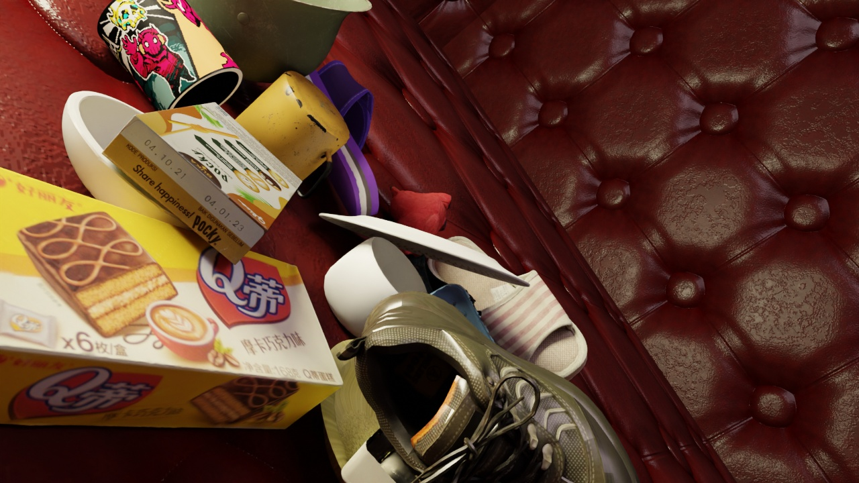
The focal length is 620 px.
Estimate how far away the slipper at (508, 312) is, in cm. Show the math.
Edges: (429, 261), (583, 366)
Real size parallel to the image plane ≈ 25.1 cm
Apparent size = √((583 - 429)² + (366 - 261)²) = 186 px
Distance = focal length × real size / apparent size = 620 × 25.1 / 186 = 83.7 cm
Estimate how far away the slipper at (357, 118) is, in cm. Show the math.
Edges: (334, 60), (366, 214)
Real size parallel to the image plane ≈ 20.0 cm
Apparent size = √((366 - 334)² + (214 - 60)²) = 157 px
Distance = focal length × real size / apparent size = 620 × 20.0 / 157 = 79.0 cm
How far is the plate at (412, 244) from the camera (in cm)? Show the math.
Edges: (319, 214), (529, 283)
Real size parallel to the image plane ≈ 24.4 cm
Apparent size = √((529 - 319)² + (283 - 214)²) = 221 px
Distance = focal length × real size / apparent size = 620 × 24.4 / 221 = 68.5 cm
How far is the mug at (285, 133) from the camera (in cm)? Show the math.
Edges: (260, 94), (326, 172)
Real size parallel to the image plane ≈ 11.0 cm
Apparent size = √((326 - 260)² + (172 - 94)²) = 102 px
Distance = focal length × real size / apparent size = 620 × 11.0 / 102 = 66.9 cm
